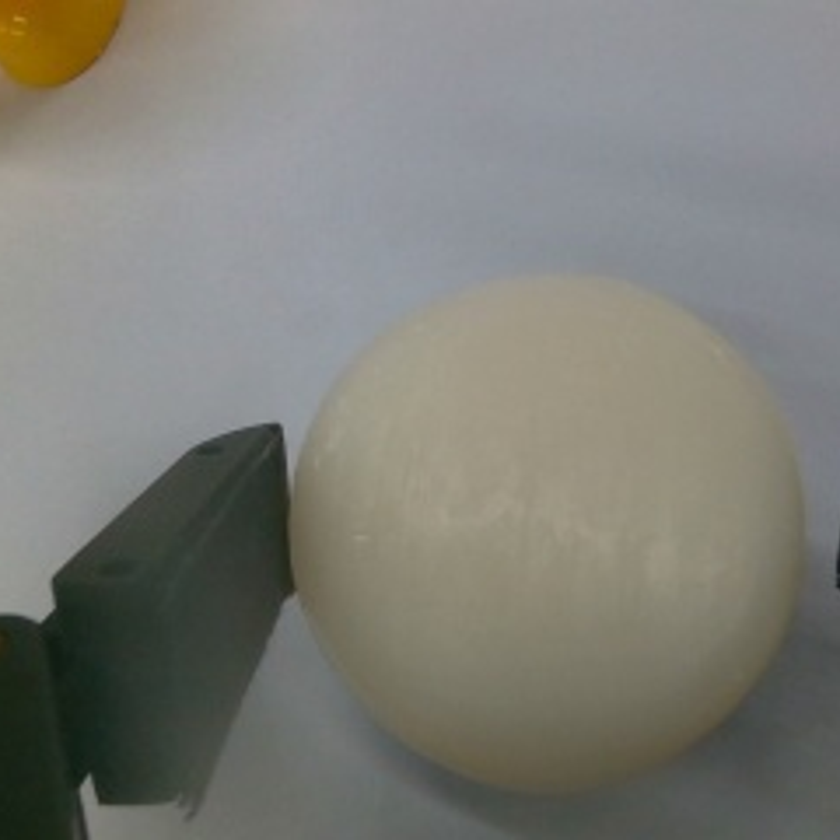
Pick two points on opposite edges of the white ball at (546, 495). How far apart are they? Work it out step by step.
True size ≈ 5.5 cm
Opposite edges: (546, 278), (546, 789)
Size in the image = 789 − 278 = 511 px
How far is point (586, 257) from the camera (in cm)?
14.9
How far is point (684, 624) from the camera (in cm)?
7.1
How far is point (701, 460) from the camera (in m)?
0.075
